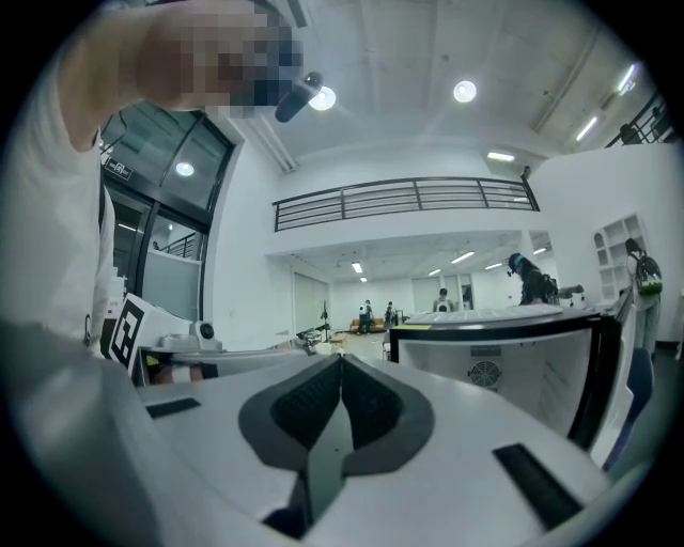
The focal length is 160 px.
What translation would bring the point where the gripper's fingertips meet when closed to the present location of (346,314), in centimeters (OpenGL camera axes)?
(5.9, -184.8, -718.5)

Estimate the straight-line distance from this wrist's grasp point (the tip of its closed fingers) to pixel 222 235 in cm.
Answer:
281.8

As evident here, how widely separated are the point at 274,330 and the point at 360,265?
8.977 feet

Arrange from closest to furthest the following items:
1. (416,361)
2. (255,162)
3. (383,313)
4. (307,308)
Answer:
(416,361)
(255,162)
(307,308)
(383,313)

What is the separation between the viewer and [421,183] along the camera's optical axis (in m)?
2.946

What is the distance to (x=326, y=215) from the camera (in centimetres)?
320.6

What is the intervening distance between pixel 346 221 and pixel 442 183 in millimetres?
2286

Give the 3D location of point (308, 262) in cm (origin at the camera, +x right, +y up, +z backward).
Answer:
(-116.7, 35.9, -490.9)

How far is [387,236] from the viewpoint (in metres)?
2.707

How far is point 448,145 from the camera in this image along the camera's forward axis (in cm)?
304.2

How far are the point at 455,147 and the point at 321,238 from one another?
13.834 feet

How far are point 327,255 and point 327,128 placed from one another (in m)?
3.166

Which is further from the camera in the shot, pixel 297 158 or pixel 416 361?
pixel 297 158

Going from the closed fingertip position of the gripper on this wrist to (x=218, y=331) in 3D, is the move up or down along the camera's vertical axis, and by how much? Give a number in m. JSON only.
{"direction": "down", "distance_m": 0.779}

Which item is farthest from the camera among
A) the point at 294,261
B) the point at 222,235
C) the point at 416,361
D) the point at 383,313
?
the point at 383,313

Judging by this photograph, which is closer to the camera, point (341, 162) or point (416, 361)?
point (416, 361)

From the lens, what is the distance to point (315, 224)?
3.025 metres

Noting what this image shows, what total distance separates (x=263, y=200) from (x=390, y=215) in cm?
267.7

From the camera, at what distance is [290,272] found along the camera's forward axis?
160.75 inches

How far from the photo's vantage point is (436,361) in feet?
1.404

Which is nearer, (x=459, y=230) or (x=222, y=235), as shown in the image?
(x=222, y=235)

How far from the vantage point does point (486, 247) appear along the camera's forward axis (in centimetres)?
375.9

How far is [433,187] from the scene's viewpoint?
2864 mm

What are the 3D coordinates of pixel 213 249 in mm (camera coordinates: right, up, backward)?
(-1981, 364, -1980)

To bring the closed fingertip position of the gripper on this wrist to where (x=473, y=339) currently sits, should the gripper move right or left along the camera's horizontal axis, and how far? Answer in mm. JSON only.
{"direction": "right", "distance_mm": 234}

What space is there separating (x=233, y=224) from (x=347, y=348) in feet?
16.007

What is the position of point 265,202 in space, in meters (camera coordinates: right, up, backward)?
(-1.774, 1.583, -3.158)
